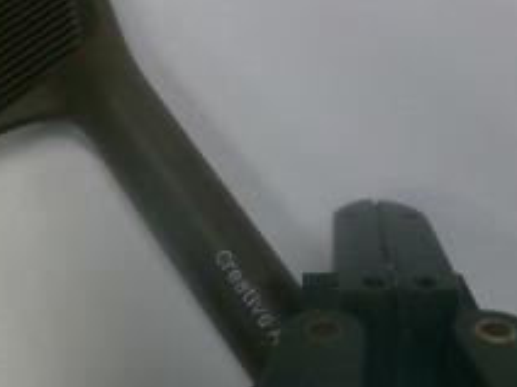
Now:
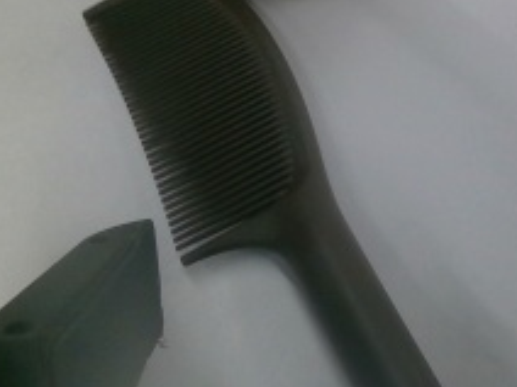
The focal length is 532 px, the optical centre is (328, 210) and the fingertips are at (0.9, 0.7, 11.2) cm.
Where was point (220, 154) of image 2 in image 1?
out of view
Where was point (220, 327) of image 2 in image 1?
[17, 215]
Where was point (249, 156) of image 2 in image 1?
[28, 23]
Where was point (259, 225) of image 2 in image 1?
[44, 94]
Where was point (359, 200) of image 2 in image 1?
[165, 60]
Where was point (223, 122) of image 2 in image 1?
out of view
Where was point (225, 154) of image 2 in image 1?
[0, 25]
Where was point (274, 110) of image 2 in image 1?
out of view
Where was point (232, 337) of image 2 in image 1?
[32, 223]
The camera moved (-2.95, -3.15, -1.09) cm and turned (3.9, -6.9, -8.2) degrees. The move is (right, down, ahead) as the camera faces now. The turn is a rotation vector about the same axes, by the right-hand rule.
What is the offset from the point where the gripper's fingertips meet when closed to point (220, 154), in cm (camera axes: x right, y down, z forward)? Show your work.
In image 1: out of view, so can't triangulate
Depth by eye ≈ 15.7 cm
Right of the camera = (x − centre x) × depth / focal length = (220 − 328) × 15.7 / 532 = -3.2 cm
Down from the camera = (y − centre y) × depth / focal length = (154 − 210) × 15.7 / 532 = -1.7 cm
From the fingertips = (right, down, depth) − fingertips = (-3.2, -1.7, 15.7) − (0.9, 0.7, 11.2) = (-4.1, -2.4, 4.5) cm
If I closed now, would that point be between the fingertips? no
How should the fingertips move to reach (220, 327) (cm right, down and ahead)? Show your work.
In image 1: (17, 215)
Lens distortion: small
Corrected for the turn = (17, 215) rotated by (-3.9, 6.9, 8.2) degrees = (97, 212)
Parallax in x = 97 − 220 = -123 px
Pixels from centre = 97 − 328 = -231 px
Depth = (focal length × move right − pixels from centre × move ahead) / parallax = (532 × (-2.95) − (-231) × (-1.09)) / (-123) = (-1569.4 − 251.79) / (-123) = -1821.19 / (-123) = 14.8 cm
Right of the camera = (x − centre x) × depth / focal length = (220 − 328) × 14.8 / 532 = -3.0 cm
Down from the camera = (y − centre y) × depth / focal length = (327 − 210) × 14.8 / 532 = 3.3 cm
From the fingertips = (right, down, depth) − fingertips = (-3.0, 3.3, 14.8) − (0.9, 0.7, 11.2) = (-3.9, 2.6, 3.6) cm
If I closed now, would that point be between the fingertips? no
